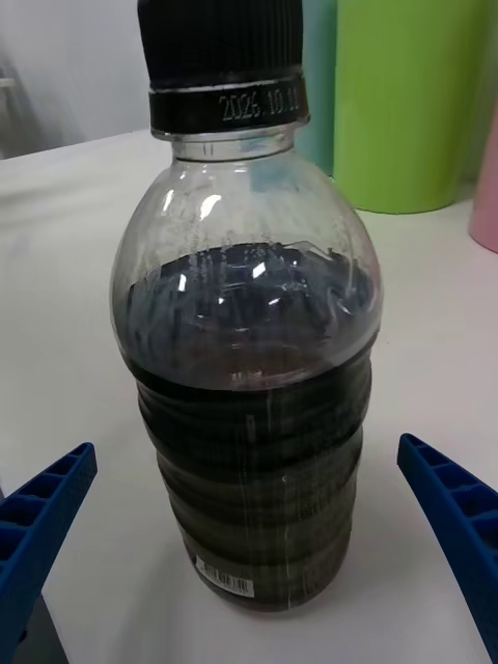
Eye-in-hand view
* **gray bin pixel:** no gray bin in this image
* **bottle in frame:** yes
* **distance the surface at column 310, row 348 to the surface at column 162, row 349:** 3 cm
